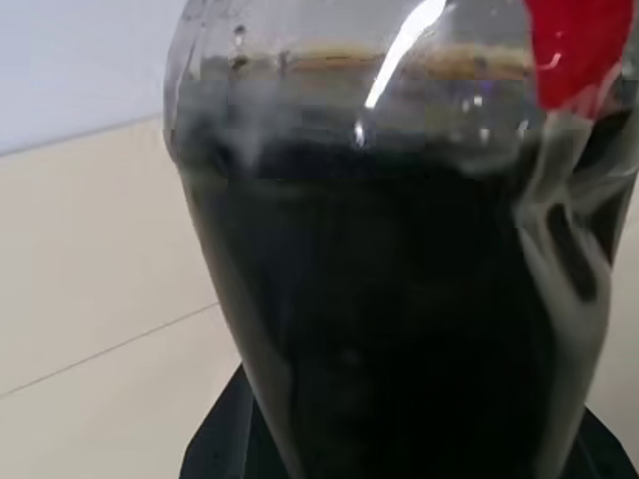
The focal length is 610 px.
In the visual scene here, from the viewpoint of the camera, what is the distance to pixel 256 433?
0.067 m

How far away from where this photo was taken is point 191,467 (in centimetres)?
6.5

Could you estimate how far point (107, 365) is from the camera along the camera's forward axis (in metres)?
0.263

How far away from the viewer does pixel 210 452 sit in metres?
0.066

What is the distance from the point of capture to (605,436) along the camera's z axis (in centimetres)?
7.2
